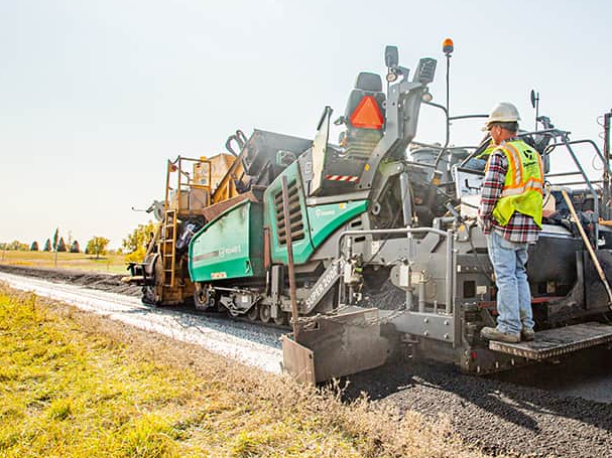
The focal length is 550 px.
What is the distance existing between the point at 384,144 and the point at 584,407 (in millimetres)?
3674

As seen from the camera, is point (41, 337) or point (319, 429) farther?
point (41, 337)

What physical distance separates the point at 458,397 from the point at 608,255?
8.23 ft

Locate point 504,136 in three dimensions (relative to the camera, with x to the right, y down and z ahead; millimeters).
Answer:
(1728, -805, 4564)

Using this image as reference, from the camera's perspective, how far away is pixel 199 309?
39.0 feet

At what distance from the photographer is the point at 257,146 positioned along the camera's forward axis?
9149 mm

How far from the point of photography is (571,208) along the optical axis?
4.83 metres

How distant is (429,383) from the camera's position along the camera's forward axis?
4401 mm

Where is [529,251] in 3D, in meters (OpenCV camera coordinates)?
(2.11, 0.22, 4.97)

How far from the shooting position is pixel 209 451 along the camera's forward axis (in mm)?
3250

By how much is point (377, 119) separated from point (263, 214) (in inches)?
119

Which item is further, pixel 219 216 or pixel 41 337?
pixel 219 216

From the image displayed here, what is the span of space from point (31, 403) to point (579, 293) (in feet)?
15.3

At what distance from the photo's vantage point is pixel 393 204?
253 inches

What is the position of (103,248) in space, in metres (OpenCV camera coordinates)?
(-19.08, 1.65, 58.18)

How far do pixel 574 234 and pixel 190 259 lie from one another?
26.1 feet

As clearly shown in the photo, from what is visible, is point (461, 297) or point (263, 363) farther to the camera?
point (263, 363)

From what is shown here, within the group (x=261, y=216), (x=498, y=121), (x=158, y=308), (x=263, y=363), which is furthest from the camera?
(x=158, y=308)

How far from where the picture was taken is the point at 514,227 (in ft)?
13.8

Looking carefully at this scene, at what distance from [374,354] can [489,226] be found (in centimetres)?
154

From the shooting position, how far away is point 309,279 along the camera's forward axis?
25.9ft

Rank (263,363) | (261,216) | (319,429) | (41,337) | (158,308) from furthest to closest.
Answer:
(158,308), (261,216), (41,337), (263,363), (319,429)

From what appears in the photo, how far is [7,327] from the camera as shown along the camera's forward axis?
8692 millimetres
